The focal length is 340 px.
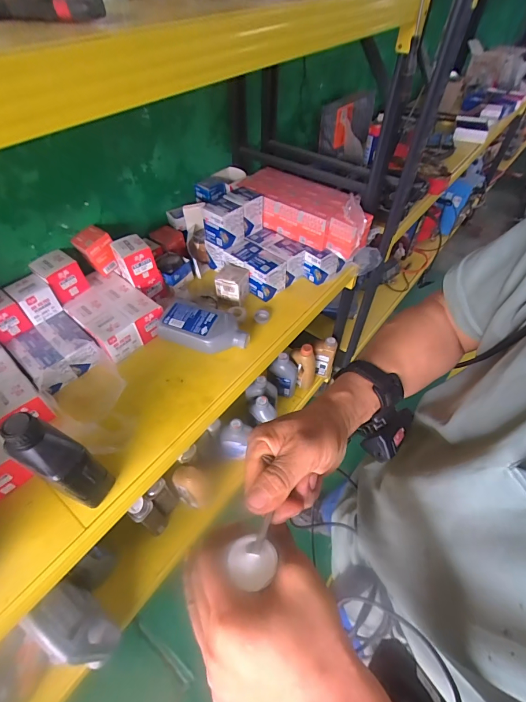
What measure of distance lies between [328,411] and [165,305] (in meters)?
0.714

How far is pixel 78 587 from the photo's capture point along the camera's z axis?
0.870m

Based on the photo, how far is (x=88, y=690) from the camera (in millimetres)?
1024

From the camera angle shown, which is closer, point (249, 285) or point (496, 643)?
point (496, 643)

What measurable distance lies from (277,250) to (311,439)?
748mm

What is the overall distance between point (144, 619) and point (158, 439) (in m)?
0.873

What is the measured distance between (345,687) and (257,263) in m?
0.815

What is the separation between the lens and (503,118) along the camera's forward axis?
5.295ft

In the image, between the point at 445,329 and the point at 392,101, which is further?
the point at 392,101

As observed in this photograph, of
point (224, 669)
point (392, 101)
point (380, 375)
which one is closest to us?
point (224, 669)

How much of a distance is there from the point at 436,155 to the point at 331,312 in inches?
29.53

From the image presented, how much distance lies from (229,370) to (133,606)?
0.738 meters

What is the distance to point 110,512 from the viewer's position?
62.1 centimetres

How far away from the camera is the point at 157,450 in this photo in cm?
68.3

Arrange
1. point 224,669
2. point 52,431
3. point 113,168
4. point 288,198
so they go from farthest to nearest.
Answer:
point 288,198 > point 113,168 > point 52,431 > point 224,669

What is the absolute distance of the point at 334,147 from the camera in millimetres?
1339

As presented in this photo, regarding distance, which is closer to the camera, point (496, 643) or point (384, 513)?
point (496, 643)

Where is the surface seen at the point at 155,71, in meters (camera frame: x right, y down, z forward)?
(-0.092, -0.240, 0.295)

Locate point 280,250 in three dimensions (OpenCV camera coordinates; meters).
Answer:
(0.047, -0.275, 0.936)

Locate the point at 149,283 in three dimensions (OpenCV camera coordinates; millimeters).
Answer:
(-291, -175, 884)

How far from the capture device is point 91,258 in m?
0.852

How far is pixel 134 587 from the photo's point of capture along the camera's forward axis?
3.201 feet

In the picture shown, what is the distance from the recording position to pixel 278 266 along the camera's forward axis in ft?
2.928
